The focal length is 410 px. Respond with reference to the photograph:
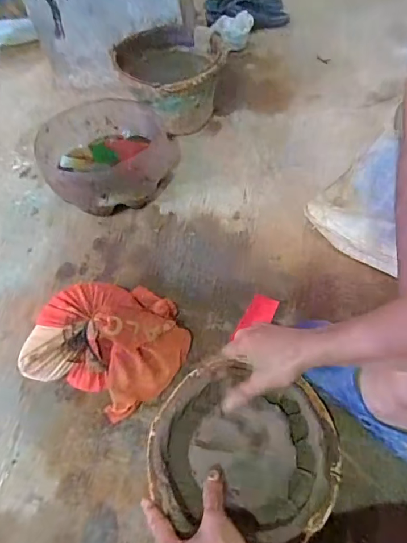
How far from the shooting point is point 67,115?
34.36 inches

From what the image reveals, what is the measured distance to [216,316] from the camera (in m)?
0.69

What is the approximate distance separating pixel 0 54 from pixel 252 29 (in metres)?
0.73

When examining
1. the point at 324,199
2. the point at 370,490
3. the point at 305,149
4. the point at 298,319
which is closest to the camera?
the point at 370,490

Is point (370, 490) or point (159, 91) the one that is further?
point (159, 91)

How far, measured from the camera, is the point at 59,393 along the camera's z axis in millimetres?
649

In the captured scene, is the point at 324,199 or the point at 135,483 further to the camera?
the point at 324,199

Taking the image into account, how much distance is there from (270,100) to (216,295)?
2.063 ft

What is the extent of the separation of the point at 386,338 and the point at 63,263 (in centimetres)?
57.6

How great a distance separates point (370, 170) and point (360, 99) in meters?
0.28

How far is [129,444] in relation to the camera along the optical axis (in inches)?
23.39

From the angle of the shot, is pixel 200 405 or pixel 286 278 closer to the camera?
pixel 200 405

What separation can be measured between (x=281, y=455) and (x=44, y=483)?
1.025 feet

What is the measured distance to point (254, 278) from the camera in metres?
0.74

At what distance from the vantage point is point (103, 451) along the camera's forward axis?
0.59 metres

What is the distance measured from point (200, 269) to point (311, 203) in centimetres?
25.1

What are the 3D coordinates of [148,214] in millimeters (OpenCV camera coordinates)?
(-105, -118, 837)

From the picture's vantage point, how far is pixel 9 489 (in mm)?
579

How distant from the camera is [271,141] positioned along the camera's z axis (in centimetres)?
91.4

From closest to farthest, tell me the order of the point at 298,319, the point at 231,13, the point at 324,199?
the point at 298,319
the point at 324,199
the point at 231,13

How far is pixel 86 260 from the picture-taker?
2.562 ft

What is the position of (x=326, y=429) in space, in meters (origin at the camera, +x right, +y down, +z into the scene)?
(0.159, 0.199, 0.522)

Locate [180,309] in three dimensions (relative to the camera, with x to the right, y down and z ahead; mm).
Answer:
(-34, 61, 703)
